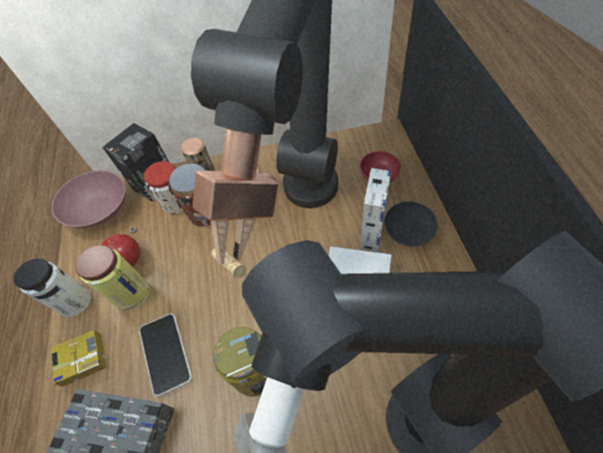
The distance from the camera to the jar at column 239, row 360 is sixty-four centimetres.
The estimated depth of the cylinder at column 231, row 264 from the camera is sixty centimetres.
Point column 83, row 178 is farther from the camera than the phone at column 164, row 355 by twenty-three centimetres.
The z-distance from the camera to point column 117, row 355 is eighty-two centimetres.
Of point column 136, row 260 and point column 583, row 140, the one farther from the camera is point column 583, row 140.
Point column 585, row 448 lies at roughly sixty centimetres from the camera.
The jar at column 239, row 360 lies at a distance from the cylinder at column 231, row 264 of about sixteen centimetres.
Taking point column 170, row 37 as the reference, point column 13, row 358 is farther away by fifty-seven centimetres.
